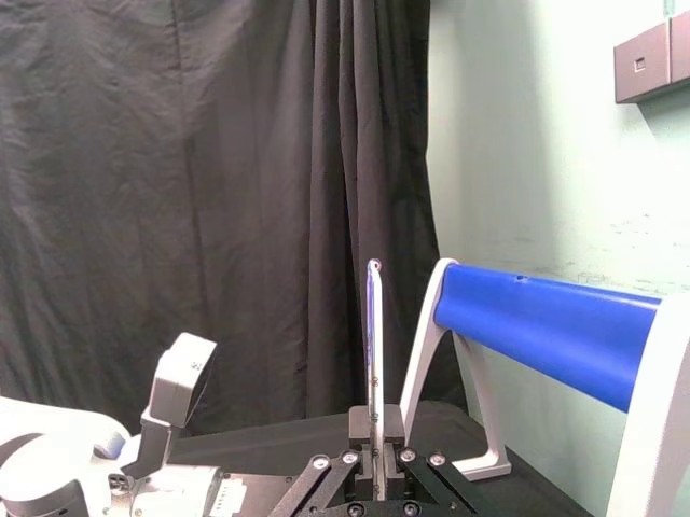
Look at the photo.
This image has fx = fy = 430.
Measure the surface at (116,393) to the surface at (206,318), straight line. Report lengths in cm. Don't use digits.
thirty-eight centimetres
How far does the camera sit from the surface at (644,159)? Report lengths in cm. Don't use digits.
sixty-five centimetres
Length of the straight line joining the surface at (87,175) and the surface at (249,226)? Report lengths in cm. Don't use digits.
fifty-two centimetres
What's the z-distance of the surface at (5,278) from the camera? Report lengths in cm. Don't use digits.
one hundred twenty-nine centimetres
